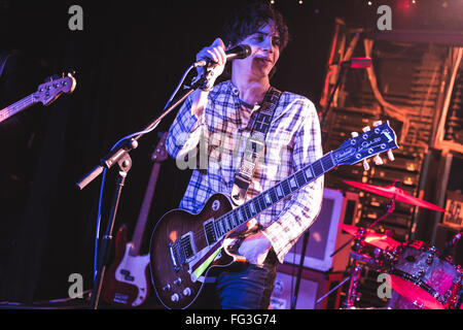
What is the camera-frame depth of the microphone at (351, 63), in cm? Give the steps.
Edges: (330, 63), (372, 63)
Actual size across the line of sight: about 36.2 cm
Size in pixels = 372 - 330 = 42 px
Focal length: about 480 px
Distance from the camera = focal length * actual size / size in pixels = 480 * 36.2 / 42 = 413.7 cm
